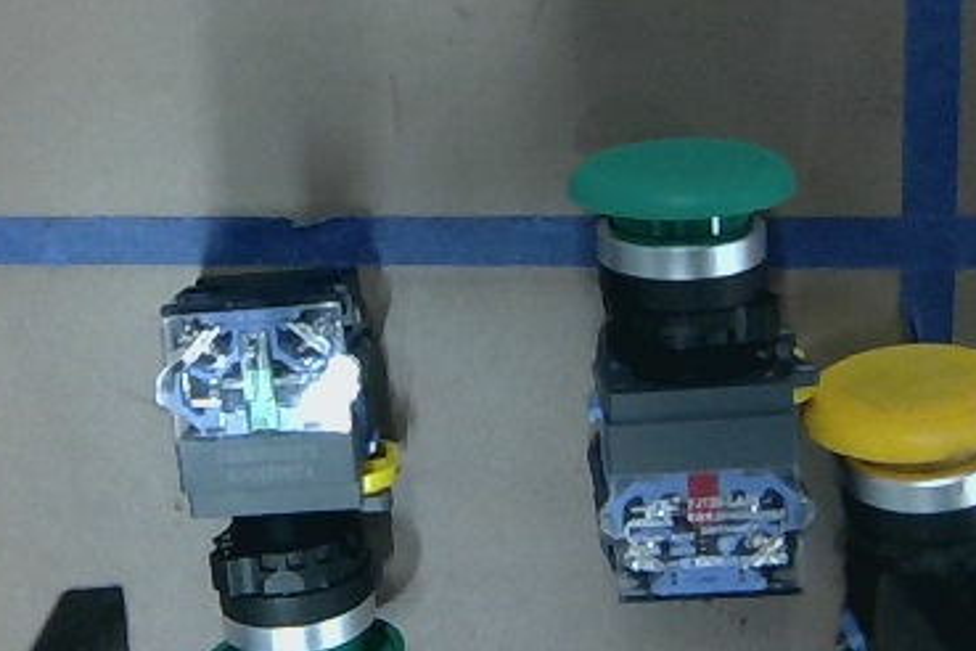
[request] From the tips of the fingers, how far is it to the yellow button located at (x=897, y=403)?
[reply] 0.092 m away.
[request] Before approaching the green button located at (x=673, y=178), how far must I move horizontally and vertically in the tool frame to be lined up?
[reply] Shift 0.034 m to the right and 0.050 m up.
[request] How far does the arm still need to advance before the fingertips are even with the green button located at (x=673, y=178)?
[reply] About 0.052 m, forward only.
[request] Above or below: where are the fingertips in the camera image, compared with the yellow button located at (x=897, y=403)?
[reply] The fingertips appear below the yellow button located at (x=897, y=403) in the camera image.
